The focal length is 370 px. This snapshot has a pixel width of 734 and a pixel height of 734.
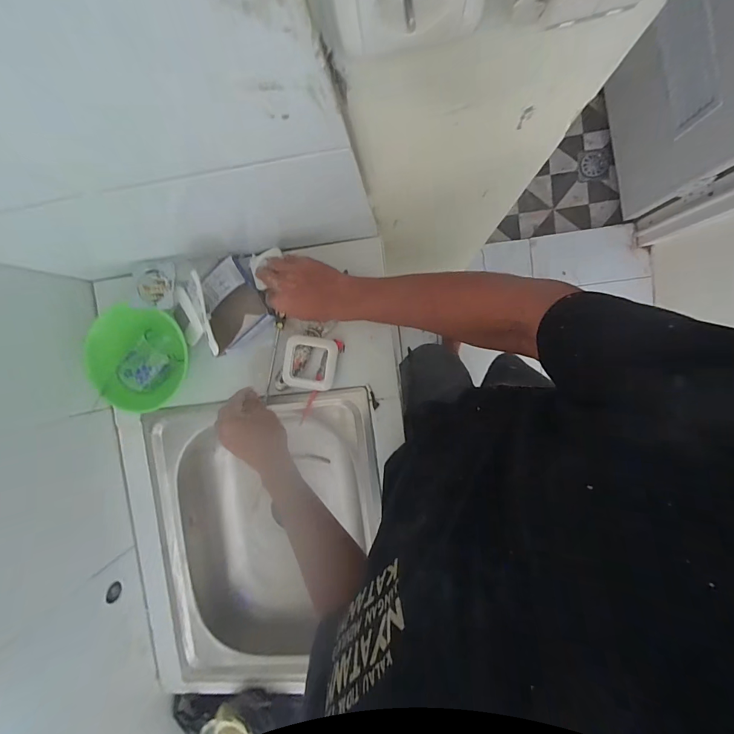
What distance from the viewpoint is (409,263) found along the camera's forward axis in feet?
2.387

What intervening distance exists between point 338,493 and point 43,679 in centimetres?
47.6

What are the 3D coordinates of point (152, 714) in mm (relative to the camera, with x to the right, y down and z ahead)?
(-372, 603, 643)

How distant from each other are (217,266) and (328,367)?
8.98 inches

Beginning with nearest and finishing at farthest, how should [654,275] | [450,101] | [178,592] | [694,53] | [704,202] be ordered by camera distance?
[450,101] < [178,592] < [694,53] < [704,202] < [654,275]

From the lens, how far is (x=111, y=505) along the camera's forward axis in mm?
644

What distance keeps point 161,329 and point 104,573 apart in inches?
15.91

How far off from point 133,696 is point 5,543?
346mm

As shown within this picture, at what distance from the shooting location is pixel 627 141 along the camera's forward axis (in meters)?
1.172

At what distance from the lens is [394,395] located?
0.591 metres

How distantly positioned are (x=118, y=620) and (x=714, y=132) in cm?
164.2

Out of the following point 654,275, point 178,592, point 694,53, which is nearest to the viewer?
point 178,592

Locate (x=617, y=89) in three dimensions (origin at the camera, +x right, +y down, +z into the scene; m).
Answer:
(0.759, -0.842, 1.127)

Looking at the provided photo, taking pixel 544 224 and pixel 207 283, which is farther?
pixel 544 224

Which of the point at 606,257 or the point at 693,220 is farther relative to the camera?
the point at 606,257

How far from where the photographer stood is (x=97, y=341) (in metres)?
0.571

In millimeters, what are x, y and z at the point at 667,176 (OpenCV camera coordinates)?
(877, -555, 1082)

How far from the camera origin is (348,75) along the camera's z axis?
25.1 cm

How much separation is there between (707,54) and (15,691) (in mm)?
1721

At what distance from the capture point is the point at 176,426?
65.5cm

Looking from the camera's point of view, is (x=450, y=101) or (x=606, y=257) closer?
(x=450, y=101)

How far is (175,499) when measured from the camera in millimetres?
657

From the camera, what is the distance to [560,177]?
1398mm
